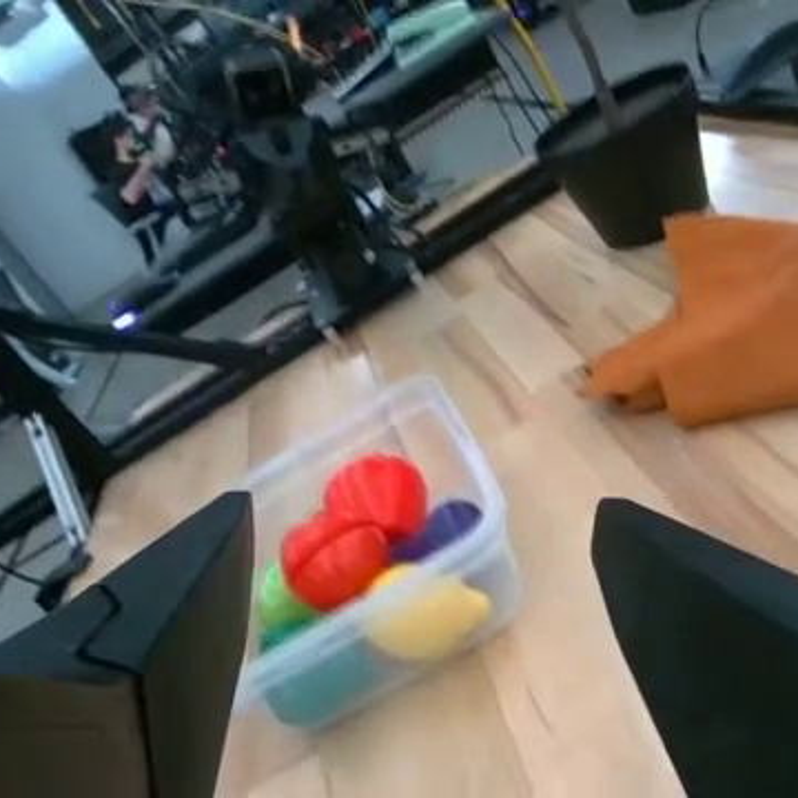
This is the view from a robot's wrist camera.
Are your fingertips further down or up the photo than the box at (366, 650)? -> The fingertips are further up in the photo.
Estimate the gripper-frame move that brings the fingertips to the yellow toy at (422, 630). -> The gripper should go 20 mm right, 146 mm down and 165 mm forward.
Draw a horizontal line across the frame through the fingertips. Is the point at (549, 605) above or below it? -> In the frame, the point at (549, 605) is below the fingertips.
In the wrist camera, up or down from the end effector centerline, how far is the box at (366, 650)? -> Roughly 154 mm down.
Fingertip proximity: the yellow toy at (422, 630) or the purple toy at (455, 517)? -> That would be the yellow toy.
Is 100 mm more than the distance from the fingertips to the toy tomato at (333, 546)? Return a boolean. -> false
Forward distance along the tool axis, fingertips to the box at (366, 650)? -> 161 mm along the approach axis.
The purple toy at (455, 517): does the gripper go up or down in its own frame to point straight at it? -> Shift down.
